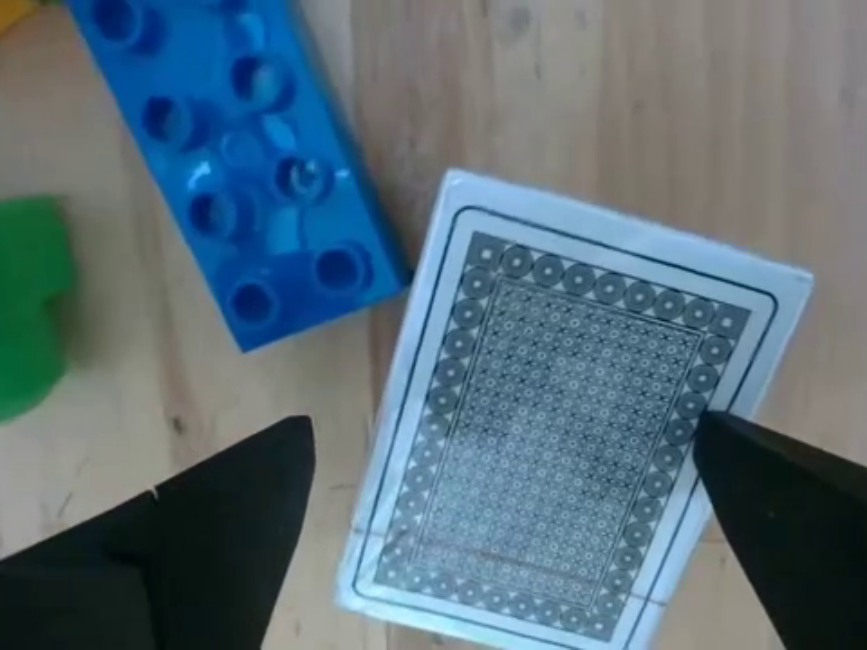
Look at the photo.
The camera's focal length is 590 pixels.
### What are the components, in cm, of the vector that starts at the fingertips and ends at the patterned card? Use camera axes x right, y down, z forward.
(1.5, -2.0, -1.1)

